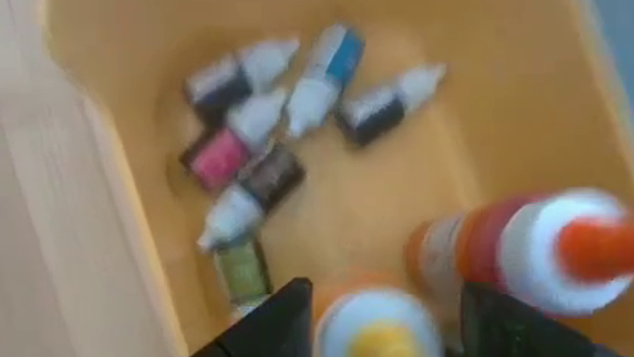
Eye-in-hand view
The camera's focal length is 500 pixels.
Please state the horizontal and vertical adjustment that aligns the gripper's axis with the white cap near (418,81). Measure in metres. It's 0.023 metres right and 0.039 metres up in the gripper's frame.
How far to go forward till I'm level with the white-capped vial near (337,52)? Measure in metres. Approximately 0.113 metres.
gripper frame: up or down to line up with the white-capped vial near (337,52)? Move the gripper up.
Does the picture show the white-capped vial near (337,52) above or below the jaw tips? In the picture, the white-capped vial near (337,52) is above the jaw tips.
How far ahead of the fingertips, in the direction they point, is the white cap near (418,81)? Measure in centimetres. About 11.4 centimetres along the axis.
